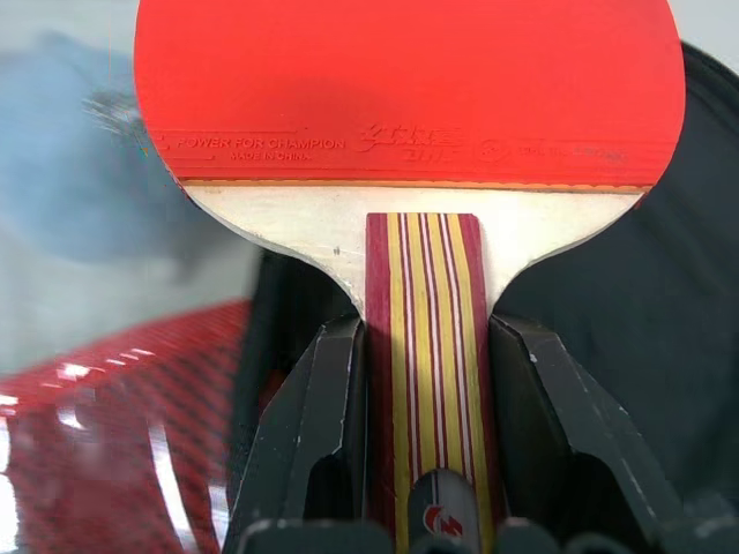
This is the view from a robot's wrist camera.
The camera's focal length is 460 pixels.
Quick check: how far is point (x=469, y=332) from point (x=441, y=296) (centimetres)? 0.8 cm.
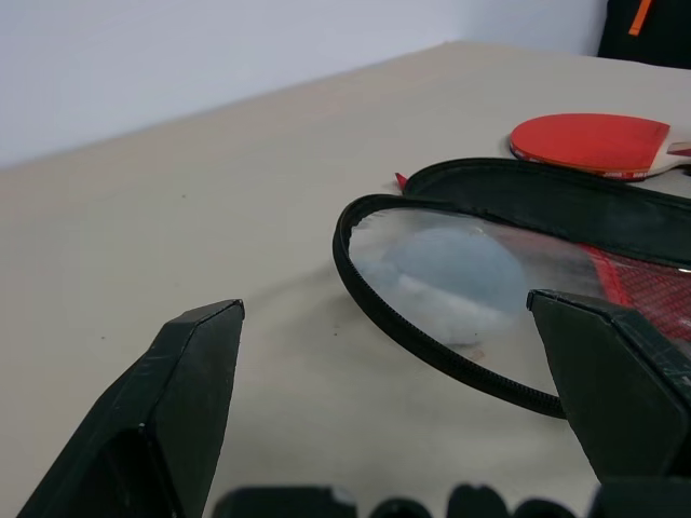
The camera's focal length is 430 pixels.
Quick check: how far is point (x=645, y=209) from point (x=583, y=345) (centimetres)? 33.2 cm.
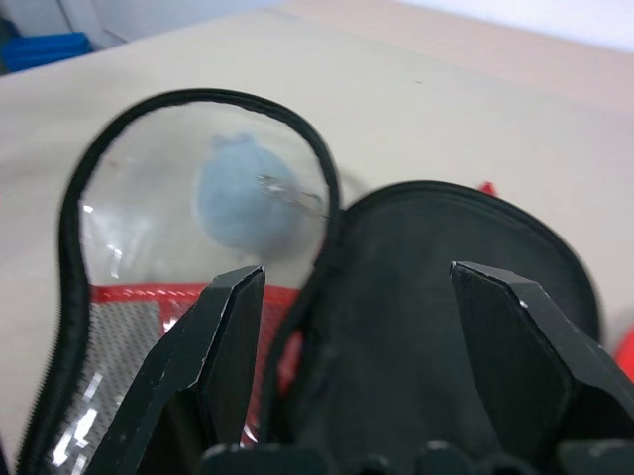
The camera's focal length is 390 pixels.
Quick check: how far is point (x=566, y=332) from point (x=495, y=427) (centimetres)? 2.5 cm.
